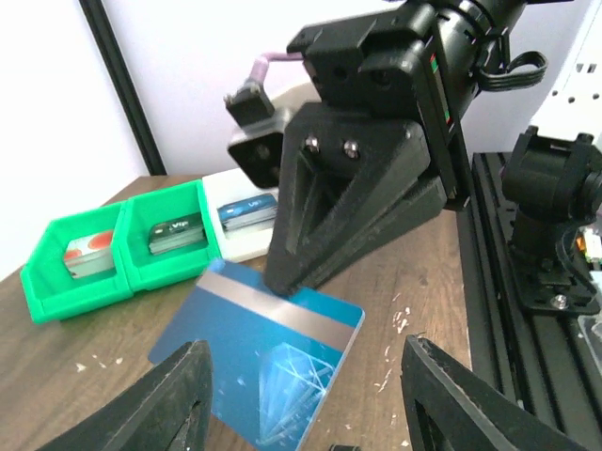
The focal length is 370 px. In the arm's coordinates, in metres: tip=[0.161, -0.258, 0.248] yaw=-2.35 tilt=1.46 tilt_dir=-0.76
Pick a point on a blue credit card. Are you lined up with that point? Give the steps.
Blue credit card: pixel (278, 348)
Where the gripper would land if it went straight down: (321, 420)
Gap right in the image ≈ -0.013 m
Gap up in the image ≈ 0.025 m
Image right, in the arm's axes = (cos(yaw), sin(yaw)) = (cos(-2.35), sin(-2.35)) = (-0.703, -0.711)
Image up, in the arm's axes = (-sin(yaw), cos(yaw)) = (0.711, -0.703)
Move = gap right · image right + gap up · image up = -0.013 · (-0.703, -0.711) + 0.025 · (0.711, -0.703) = (0.027, -0.008) m
Goal = tip + move = (0.161, -0.258) + (0.027, -0.008) = (0.188, -0.266) m
Length of the move = √(0.027² + (-0.008)²) = 0.028 m
Lined up (within 0.02 m)? 0.028 ≥ 0.02, so no
